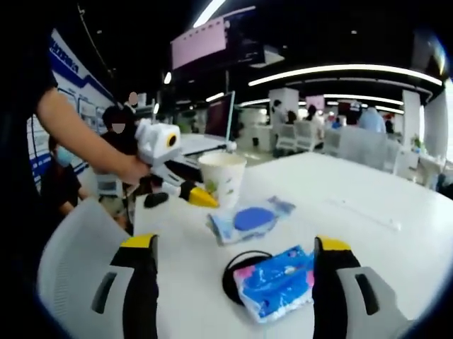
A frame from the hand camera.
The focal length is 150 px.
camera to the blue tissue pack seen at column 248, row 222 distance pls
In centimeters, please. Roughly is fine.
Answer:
It's about 36 cm away.
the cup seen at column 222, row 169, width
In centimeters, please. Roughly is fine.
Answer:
Just about 6 cm.
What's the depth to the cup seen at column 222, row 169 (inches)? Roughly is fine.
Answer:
I'd estimate 8 in.
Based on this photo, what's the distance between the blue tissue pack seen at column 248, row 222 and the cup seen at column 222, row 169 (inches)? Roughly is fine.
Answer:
It comes to 8 in.
